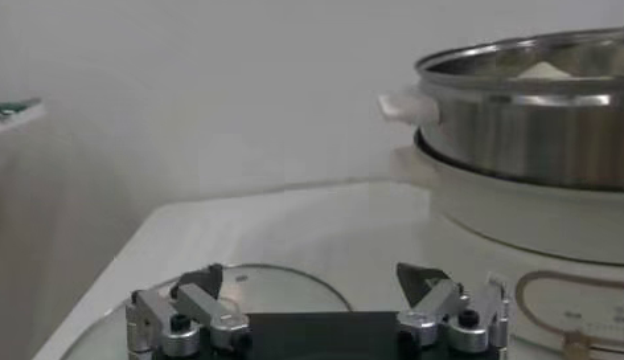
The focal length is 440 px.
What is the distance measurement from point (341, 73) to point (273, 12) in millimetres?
141

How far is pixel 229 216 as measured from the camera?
678 mm

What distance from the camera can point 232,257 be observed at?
0.56 m

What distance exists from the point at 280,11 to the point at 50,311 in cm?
73.6

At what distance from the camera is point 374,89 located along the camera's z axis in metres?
0.69

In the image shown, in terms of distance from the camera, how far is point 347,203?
2.211 feet

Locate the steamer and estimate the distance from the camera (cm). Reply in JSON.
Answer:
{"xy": [575, 122], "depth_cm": 27.8}

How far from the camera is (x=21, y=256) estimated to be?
806 mm

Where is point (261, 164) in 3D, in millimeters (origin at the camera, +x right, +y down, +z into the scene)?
(-88, -26, 740)

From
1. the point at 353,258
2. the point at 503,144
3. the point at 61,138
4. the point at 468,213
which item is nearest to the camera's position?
the point at 503,144

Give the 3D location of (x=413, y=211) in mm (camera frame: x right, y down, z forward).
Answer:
(142, 43, 624)

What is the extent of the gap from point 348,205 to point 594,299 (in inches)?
14.99

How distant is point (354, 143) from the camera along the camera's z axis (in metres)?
0.73

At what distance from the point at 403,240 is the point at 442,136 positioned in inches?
8.49

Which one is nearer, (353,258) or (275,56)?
(353,258)

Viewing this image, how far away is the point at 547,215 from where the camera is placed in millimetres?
311

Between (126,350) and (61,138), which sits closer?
(126,350)

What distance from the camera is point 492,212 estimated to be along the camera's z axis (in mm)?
342
